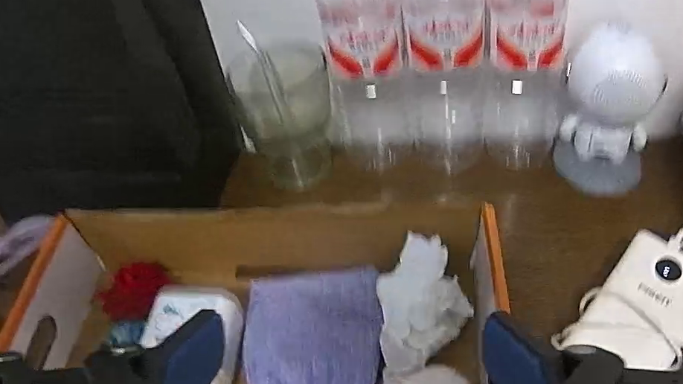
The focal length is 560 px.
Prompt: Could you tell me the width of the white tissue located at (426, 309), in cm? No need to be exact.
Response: 6 cm

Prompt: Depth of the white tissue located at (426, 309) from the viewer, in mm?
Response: 340 mm

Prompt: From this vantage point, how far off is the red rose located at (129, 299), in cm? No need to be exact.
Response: 38 cm

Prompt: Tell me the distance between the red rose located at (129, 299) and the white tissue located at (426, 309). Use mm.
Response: 218 mm

